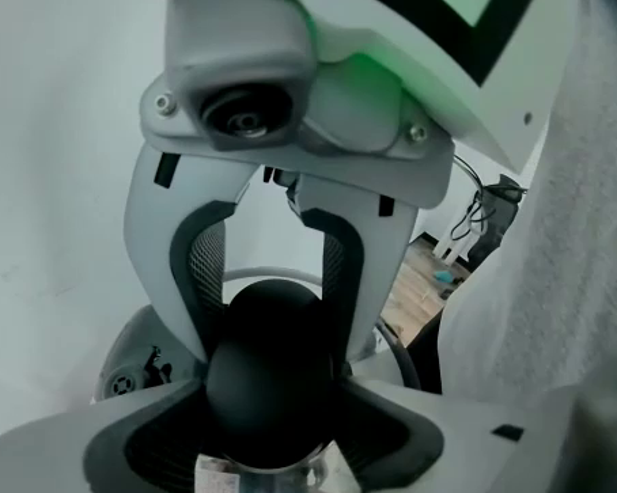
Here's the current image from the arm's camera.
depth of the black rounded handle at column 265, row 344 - 8.3 cm
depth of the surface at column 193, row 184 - 7.0 cm
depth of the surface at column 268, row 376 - 7.3 cm
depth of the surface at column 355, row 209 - 8.5 cm
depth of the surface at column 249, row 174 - 7.2 cm
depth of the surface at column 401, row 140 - 6.8 cm
